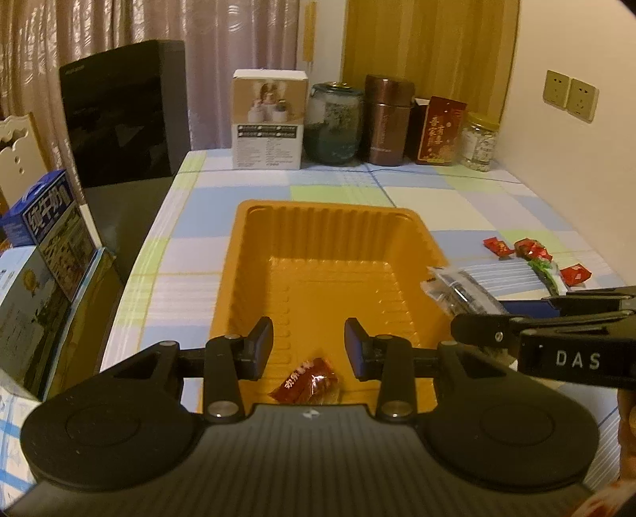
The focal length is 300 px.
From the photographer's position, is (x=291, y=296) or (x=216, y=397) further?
(x=291, y=296)

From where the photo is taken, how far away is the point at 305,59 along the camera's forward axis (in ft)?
2.866

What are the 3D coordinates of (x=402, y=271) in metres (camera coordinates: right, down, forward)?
(0.108, 0.023, 0.337)

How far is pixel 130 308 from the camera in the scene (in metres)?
0.276

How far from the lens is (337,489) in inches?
1.52

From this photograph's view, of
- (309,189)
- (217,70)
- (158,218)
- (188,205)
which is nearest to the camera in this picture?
(158,218)

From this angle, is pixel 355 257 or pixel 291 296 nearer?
pixel 291 296

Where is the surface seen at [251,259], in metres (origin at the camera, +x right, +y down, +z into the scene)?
(-0.059, 0.008, 0.296)

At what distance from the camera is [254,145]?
0.526 m

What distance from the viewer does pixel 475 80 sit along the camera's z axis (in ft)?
2.002

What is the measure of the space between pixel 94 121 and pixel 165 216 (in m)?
0.475

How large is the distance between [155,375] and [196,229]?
35.0 cm

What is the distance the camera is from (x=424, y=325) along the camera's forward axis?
0.276 metres

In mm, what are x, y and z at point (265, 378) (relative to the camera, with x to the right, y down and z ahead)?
(-38, 107, 235)

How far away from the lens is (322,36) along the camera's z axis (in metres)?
0.687

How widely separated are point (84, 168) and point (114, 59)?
32.2 centimetres

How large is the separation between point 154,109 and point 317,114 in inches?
16.08

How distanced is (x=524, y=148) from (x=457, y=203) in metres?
0.382

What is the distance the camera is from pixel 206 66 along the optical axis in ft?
3.861

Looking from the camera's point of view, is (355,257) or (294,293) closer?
(294,293)

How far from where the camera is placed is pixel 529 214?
1.690 ft

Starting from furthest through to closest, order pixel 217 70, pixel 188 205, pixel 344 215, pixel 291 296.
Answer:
pixel 217 70
pixel 188 205
pixel 344 215
pixel 291 296

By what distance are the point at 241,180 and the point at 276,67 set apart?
1045 millimetres
